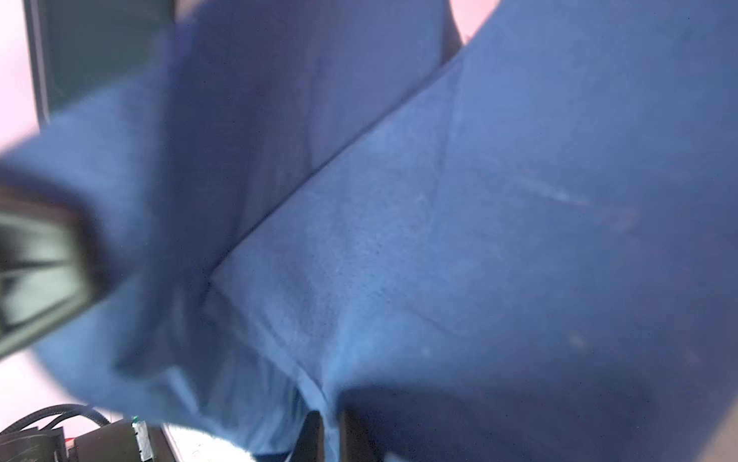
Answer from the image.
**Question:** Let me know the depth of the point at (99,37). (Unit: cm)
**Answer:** 16.0 cm.

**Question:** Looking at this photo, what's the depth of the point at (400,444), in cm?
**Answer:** About 8.1 cm from the camera.

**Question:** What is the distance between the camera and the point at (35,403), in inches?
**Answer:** Depth: 19.3 in.

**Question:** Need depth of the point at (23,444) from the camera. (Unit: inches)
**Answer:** Depth: 10.3 in.

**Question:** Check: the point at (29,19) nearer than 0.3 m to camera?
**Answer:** Yes

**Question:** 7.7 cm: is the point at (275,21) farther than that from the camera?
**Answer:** No

